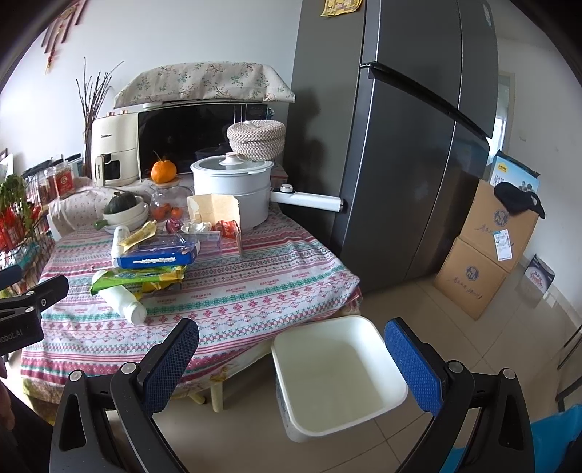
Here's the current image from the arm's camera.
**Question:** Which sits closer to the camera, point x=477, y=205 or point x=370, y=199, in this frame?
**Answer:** point x=370, y=199

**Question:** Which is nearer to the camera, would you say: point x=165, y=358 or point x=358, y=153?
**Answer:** point x=165, y=358

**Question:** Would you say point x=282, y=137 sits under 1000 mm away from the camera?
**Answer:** yes

